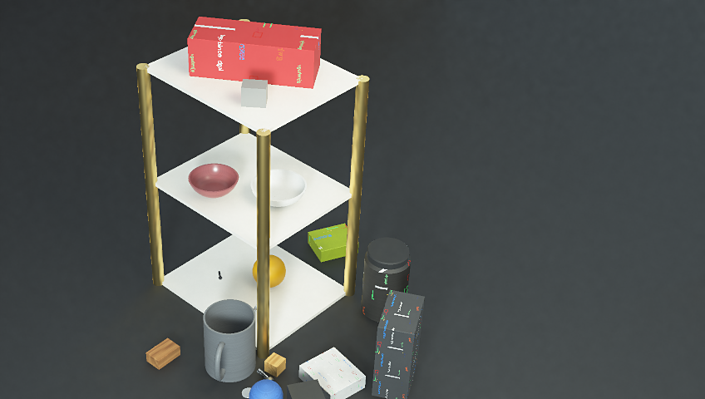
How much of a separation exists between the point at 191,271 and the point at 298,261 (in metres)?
0.207

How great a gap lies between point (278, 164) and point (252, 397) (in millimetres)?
437

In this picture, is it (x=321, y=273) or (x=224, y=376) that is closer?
(x=224, y=376)

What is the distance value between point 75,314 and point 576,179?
1.113m

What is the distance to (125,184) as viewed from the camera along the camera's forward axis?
7.492 ft

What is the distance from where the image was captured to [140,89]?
1.779 metres

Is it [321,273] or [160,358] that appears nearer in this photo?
[160,358]

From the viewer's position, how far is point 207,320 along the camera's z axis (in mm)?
1832

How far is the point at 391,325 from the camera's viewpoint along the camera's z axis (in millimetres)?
1744

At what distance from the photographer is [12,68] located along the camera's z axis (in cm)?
264.8

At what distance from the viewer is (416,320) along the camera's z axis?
5.762ft

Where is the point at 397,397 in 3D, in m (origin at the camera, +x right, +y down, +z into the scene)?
(0.076, 0.334, 1.821)

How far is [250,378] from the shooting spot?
6.070 feet

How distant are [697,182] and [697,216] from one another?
13.2 centimetres

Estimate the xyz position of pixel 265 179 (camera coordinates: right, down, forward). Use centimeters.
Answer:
(-13.4, -3.0, 166.4)

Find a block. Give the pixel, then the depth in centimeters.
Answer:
[253,93], 166.4 centimeters

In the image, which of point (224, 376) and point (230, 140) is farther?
point (230, 140)

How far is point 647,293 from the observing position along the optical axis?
6.836 feet
